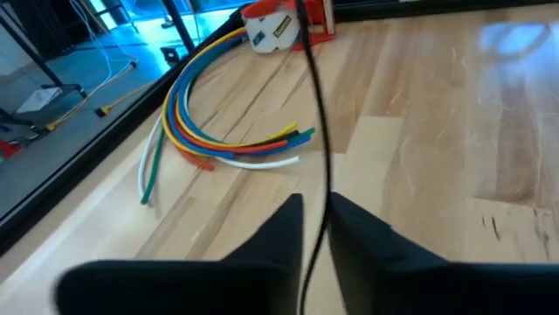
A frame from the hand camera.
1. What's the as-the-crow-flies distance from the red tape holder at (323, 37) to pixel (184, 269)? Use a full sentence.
The red tape holder at (323, 37) and pixel (184, 269) are 1.4 feet apart.
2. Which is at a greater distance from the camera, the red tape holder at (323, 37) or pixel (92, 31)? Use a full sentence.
For the red tape holder at (323, 37) versus pixel (92, 31), the deeper object is pixel (92, 31).
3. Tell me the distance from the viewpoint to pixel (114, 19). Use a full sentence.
Pixel (114, 19) sits 13.0 feet from the camera.
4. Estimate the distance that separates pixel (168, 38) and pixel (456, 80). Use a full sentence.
The estimated distance from pixel (456, 80) to pixel (168, 38) is 11.7 feet.
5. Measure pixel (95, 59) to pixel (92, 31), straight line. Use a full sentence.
The real-world distance between pixel (95, 59) and pixel (92, 31) is approximately 2.4 feet.
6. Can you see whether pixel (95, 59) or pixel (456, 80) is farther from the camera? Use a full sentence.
Out of pixel (95, 59) and pixel (456, 80), the one further from the camera is pixel (95, 59).
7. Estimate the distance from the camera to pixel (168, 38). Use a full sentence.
The picture puts pixel (168, 38) at a depth of 10.6 feet.
